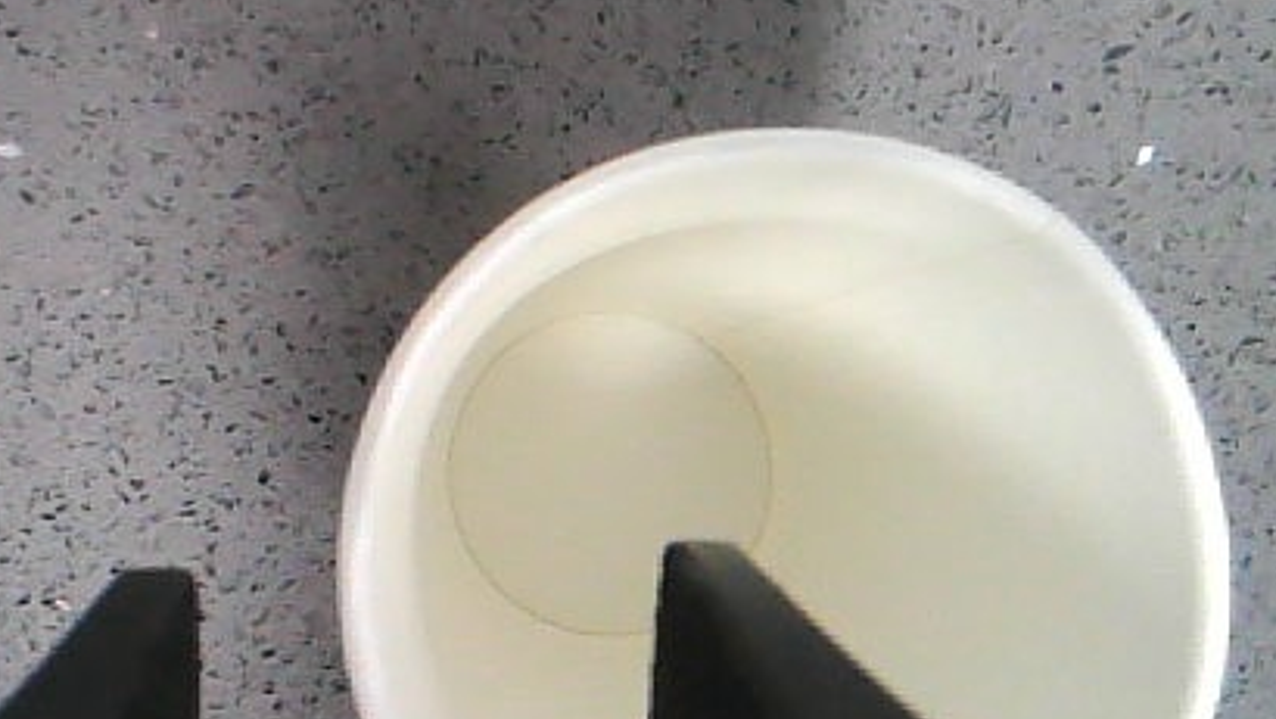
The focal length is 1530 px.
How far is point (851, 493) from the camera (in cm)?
21.7
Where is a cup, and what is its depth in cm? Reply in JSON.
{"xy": [816, 350], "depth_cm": 21.3}
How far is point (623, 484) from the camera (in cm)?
25.7
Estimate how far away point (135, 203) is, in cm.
28.2
